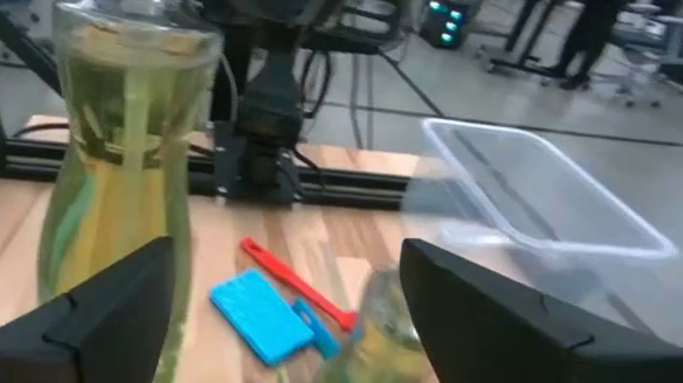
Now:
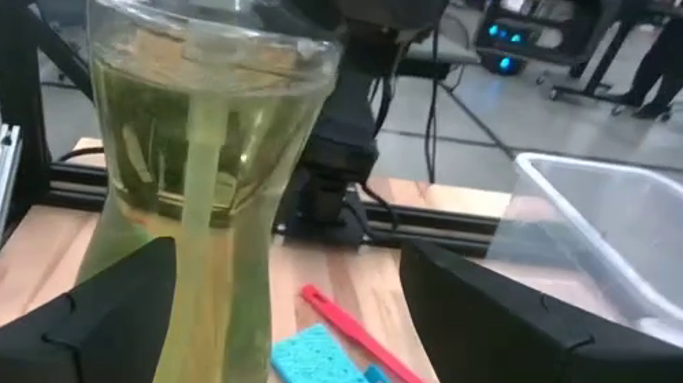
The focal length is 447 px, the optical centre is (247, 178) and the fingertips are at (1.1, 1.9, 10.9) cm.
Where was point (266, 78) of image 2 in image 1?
[173, 56]
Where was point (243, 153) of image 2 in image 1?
[162, 110]
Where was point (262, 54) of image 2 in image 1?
[169, 40]
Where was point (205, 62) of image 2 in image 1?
[133, 46]
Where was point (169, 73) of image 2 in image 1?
[109, 54]
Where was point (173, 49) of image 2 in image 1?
[111, 39]
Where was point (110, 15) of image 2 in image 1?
[68, 17]
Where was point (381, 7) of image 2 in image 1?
[258, 7]
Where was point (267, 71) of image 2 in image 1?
[173, 52]
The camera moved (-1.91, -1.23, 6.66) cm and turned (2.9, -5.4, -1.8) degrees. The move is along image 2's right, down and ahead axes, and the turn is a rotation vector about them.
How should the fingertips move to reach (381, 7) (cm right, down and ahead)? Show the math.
In image 1: (258, 7)
Lens distortion: small
With the camera's turn undone = (258, 7) rotated by (-2.9, 5.4, 1.8) degrees = (305, 32)
Shift in x = 305 - 381 = -76 px
Pixels from centre = 305 - 247 = 58 px
Depth = (focal length * move right - pixels from centre * move ahead) / shift = (447 * (-1.91) - 58 * 6.66) / (-76) = (-853.77 - 386.28) / (-76) = -1240.05 / (-76) = 16.3 cm
Right of the camera = (x - centre x) * depth / focal length = (381 - 247) * 16.3 / 447 = 4.9 cm
Down from the camera = (y - centre y) * depth / focal length = (7 - 178) * 16.3 / 447 = -6.2 cm
From the fingertips = (right, down, depth) - fingertips = (4.9, -6.2, 16.3) - (1.1, 1.9, 10.9) = (3.8, -8.1, 5.4) cm
Between the fingers? no
